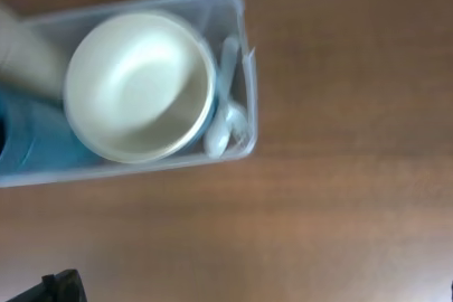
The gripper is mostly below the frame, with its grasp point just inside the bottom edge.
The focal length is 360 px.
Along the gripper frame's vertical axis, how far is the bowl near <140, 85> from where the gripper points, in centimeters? 3.9 down
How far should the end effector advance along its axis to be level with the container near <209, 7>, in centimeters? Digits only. 39.3
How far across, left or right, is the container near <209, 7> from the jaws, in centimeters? 6.2 to the left
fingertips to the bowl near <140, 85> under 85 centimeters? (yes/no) Yes
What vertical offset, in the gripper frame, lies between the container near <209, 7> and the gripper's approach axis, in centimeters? 5.4 up
